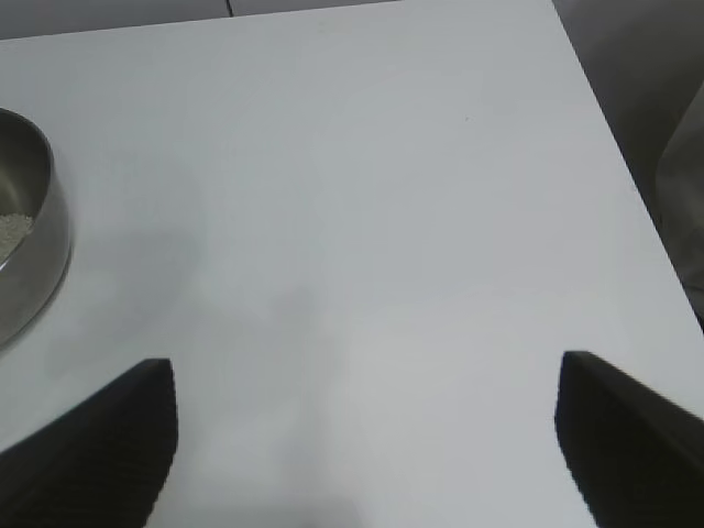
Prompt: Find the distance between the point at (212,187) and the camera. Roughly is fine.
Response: 44 centimeters, roughly.

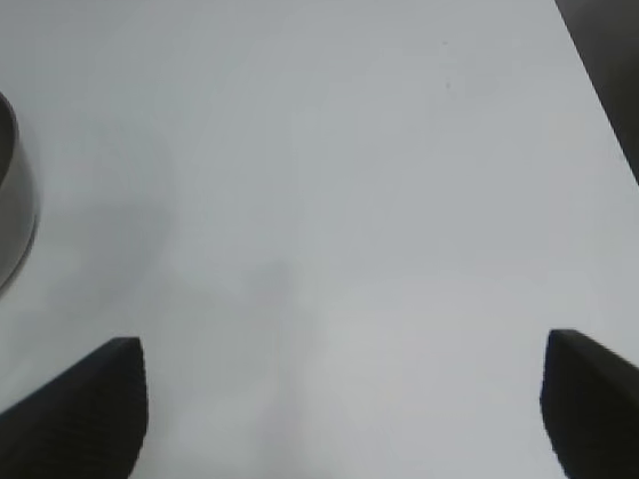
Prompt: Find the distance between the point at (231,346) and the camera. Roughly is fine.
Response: 35 centimeters, roughly.

